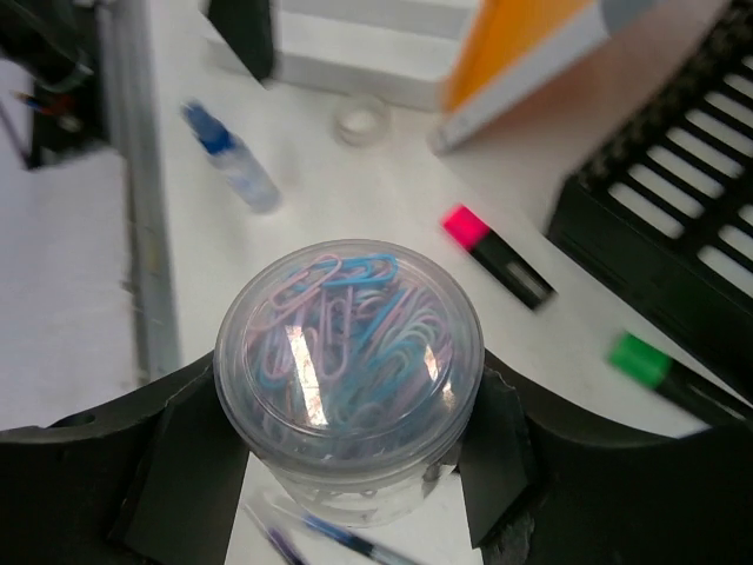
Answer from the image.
Q1. Can I get the width of the pink highlighter at <487, 247>?
A1. 2.6 cm

Q2. How long is the pink highlighter at <487, 247> please?
A2. 10.6 cm

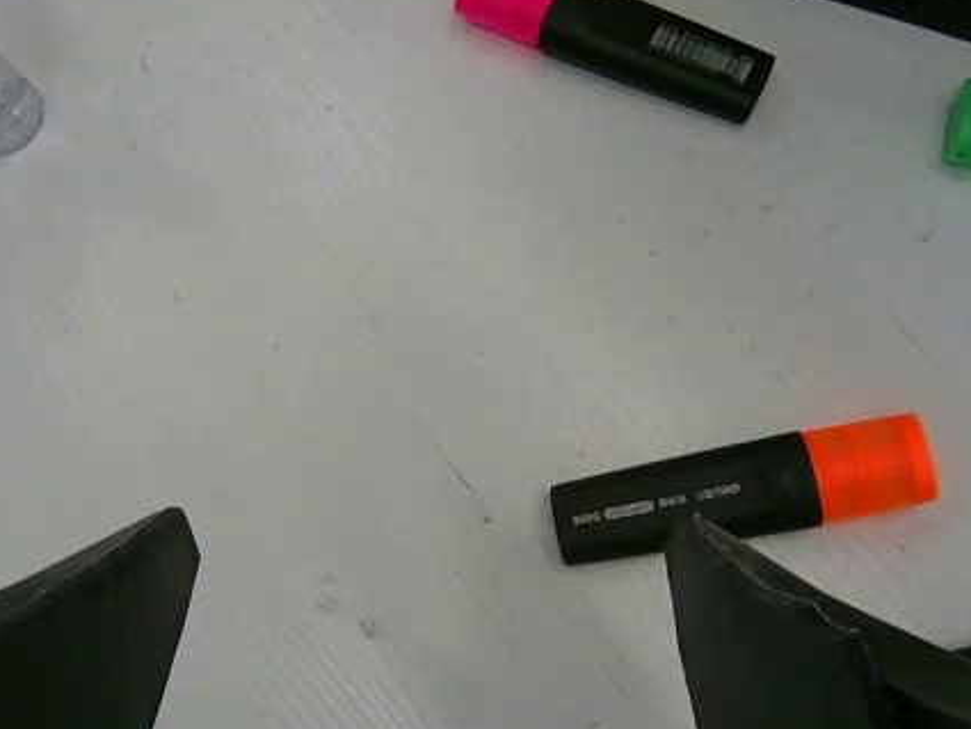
Q3. Can I get the width of the orange cap at <873, 465>?
A3. 3.1 cm

